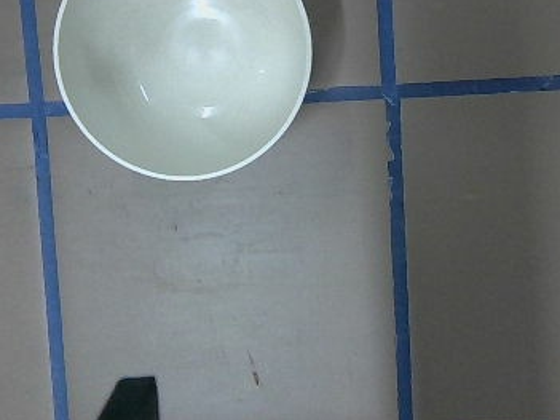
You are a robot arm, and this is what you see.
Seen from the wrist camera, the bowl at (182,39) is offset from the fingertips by 4 in left.
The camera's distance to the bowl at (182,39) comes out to 19 in.
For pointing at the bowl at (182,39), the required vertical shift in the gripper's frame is up.
